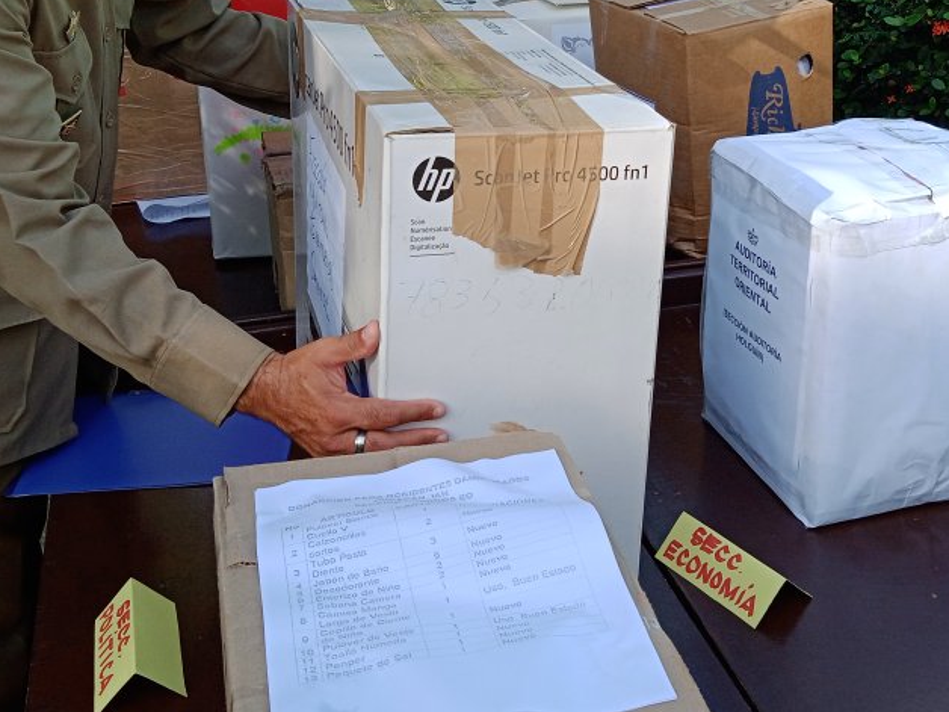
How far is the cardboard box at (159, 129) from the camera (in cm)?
211.3
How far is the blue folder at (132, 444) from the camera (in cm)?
127.2
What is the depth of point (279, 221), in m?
1.71
